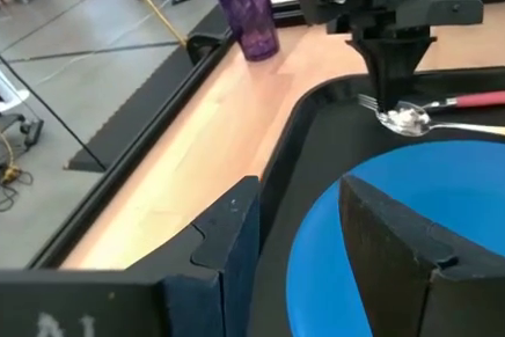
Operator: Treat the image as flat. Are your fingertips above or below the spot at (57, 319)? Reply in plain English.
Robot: The fingertips appear above the spot at (57, 319) in the image.
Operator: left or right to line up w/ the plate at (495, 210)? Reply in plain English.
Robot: The side of the gripper that the plate at (495, 210) is on is the right.
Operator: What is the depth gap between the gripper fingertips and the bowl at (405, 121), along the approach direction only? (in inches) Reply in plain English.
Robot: The fingertips would draw level with the bowl at (405, 121) after a forward move of 10.8in.
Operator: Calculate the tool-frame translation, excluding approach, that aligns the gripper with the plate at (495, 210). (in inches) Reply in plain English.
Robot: The alignment correction needed for the plate at (495, 210) in the gripper frame is 6.6in right and 3.9in down.
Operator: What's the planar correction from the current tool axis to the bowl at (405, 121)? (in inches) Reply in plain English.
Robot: The sideways and vertical offset from the gripper's axis to the bowl at (405, 121) is 5.3in right and 2.6in down.
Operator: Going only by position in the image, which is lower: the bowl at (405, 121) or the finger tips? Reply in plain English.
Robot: In the image, the finger tips appear lower than the bowl at (405, 121).
